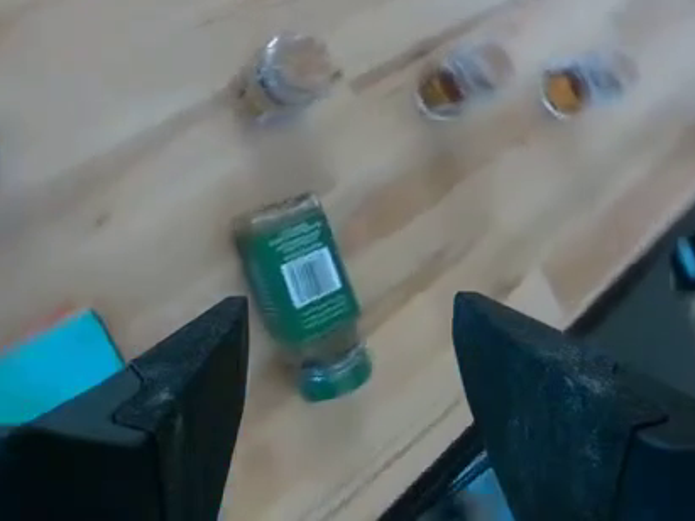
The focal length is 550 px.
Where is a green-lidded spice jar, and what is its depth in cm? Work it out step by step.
Position in the image: (296, 273)
Endpoints: (271, 205), (340, 394)
Span in pixels = √((340 − 271)² + (394 − 205)²) = 201 px
Physical span ≈ 10.8 cm
Distance from the camera = focal length × physical span ÷ span in pixels = 550 × 10.8 ÷ 201 = 29.6 cm
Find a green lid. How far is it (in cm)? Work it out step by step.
Position in the image: (327, 383)
Endpoints: (302, 389), (370, 364)
Span in pixels = √((370 − 302)² + (389 − 364)²) = 72 px
Physical span ≈ 4.0 cm
Distance from the camera = focal length × physical span ÷ span in pixels = 550 × 4.0 ÷ 72 = 30.6 cm
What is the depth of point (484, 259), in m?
0.390
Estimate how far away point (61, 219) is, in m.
0.284
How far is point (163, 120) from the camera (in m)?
0.308
